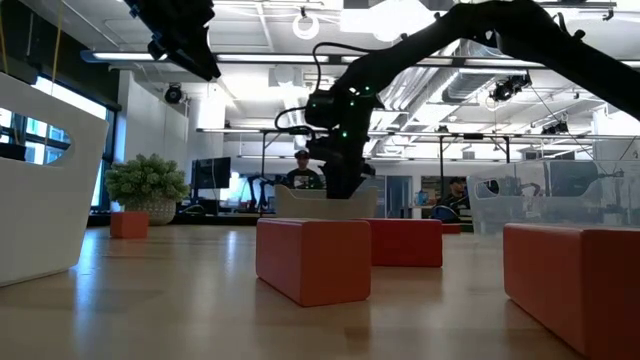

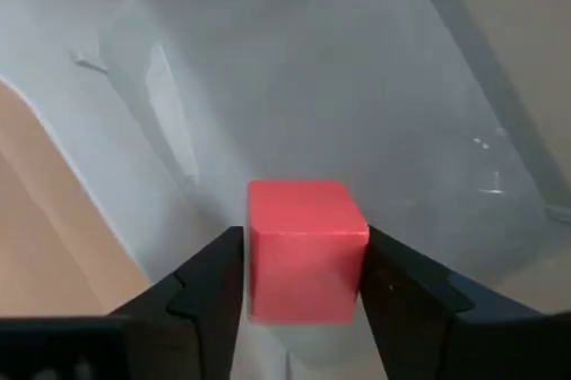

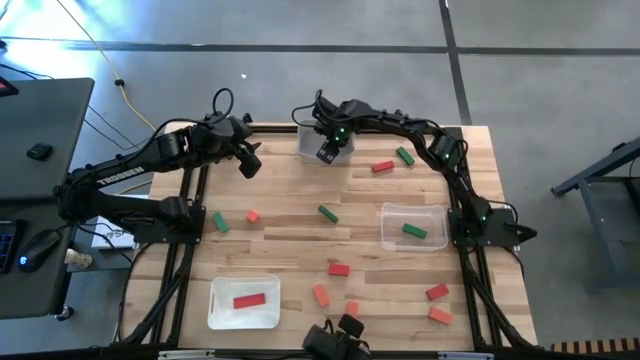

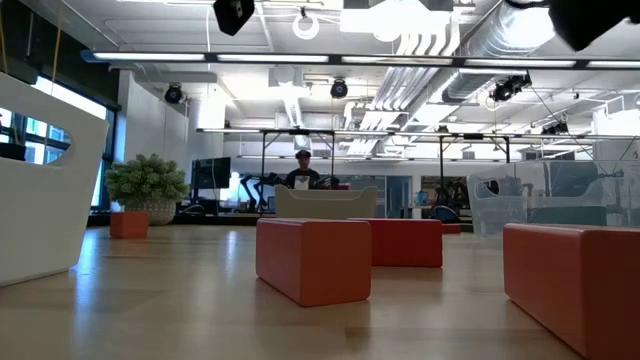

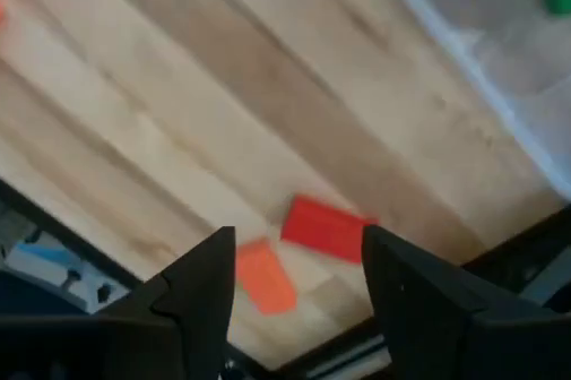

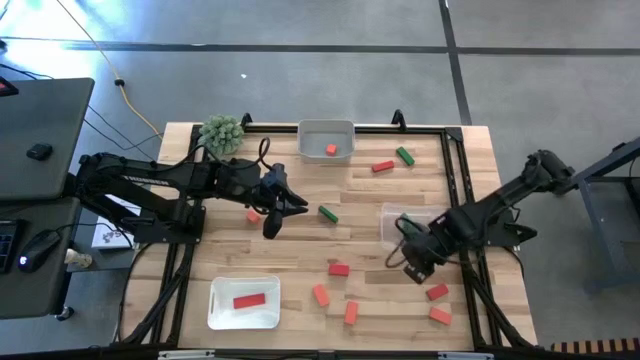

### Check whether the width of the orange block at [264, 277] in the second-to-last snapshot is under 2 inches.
yes

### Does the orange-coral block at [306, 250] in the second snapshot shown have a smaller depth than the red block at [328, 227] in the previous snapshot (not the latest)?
yes

